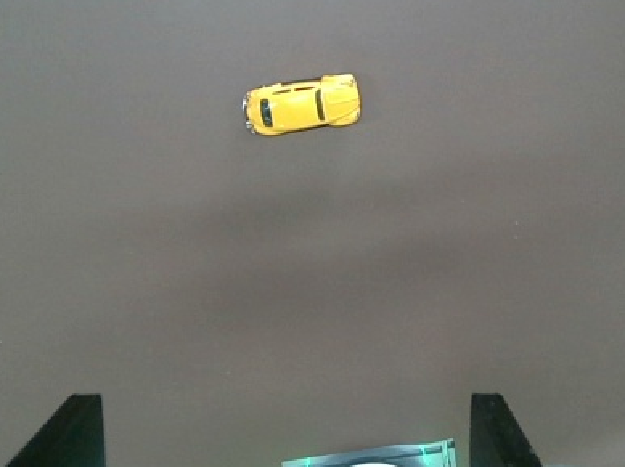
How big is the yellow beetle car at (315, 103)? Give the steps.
Real size ~ 10.8 cm
Endpoints: (245, 113), (359, 97)
Size in pixels = sqrt((359 - 245)**2 + (113 - 97)**2) = 115 px
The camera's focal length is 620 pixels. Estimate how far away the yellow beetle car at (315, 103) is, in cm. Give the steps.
Distance = focal length * real size / size in pixels = 620 * 10.8 / 115 = 58.2 cm
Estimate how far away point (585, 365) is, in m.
0.674
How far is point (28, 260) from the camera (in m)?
0.631
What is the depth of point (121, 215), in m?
0.623
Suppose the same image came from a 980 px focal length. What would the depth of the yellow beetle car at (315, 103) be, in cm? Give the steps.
Distance = focal length * real size / size in pixels = 980 * 10.8 / 115 = 92.0 cm
